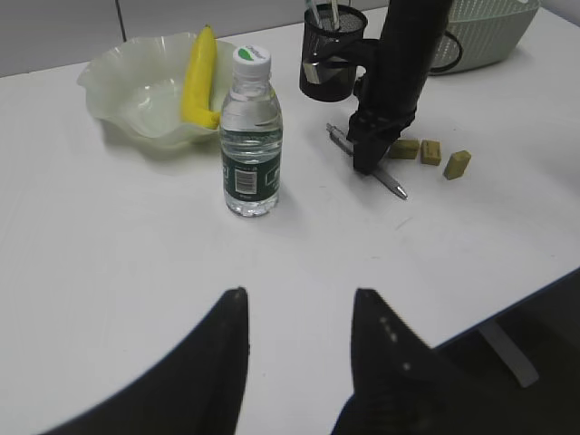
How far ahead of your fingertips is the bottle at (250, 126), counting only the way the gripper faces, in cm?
Estimated 28.3cm.
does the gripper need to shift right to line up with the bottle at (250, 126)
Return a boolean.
false
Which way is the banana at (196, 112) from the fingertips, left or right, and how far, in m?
0.114m left, approximately.
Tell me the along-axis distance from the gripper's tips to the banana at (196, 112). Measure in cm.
Around 41.8cm forward.
